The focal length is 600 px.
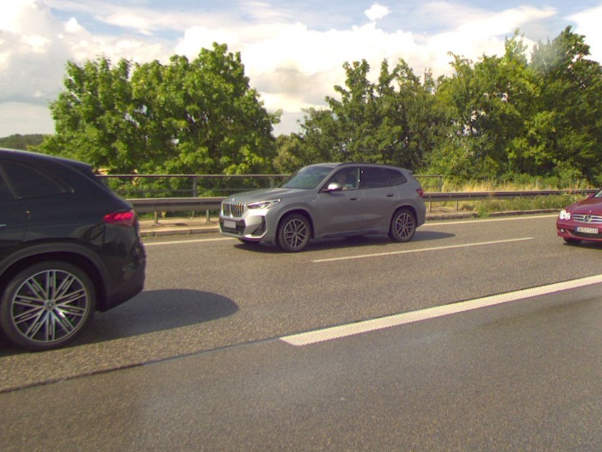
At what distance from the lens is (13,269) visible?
5005 millimetres

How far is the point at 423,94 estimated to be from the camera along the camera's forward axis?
28080 mm

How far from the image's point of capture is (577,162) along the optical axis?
29607mm

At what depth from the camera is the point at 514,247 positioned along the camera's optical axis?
1115cm

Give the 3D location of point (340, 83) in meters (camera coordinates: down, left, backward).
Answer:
(-6.63, -1.94, -28.59)

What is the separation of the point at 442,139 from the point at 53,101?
16.2m

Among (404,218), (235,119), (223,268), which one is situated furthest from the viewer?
(235,119)

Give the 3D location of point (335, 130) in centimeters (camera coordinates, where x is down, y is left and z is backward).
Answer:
(-466, -180, -3015)

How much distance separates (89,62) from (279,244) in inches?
547

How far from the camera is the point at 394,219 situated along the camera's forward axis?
12.1 meters

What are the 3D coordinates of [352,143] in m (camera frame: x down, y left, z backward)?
(-3.49, -2.29, -26.05)

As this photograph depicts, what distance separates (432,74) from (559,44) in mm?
7579

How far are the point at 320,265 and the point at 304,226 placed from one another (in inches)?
71.9

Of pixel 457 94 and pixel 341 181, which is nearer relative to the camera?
pixel 341 181

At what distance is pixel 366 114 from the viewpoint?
1056 inches

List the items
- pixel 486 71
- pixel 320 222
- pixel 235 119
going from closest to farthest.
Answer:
pixel 320 222
pixel 235 119
pixel 486 71

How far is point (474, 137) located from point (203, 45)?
41.9ft

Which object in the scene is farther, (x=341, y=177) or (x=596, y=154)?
(x=596, y=154)

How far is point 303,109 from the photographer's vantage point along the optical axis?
30.2 m

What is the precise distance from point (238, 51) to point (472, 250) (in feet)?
51.0

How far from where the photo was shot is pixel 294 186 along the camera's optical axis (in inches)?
451

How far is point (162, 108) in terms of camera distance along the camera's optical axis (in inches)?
855

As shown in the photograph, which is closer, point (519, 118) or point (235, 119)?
point (235, 119)
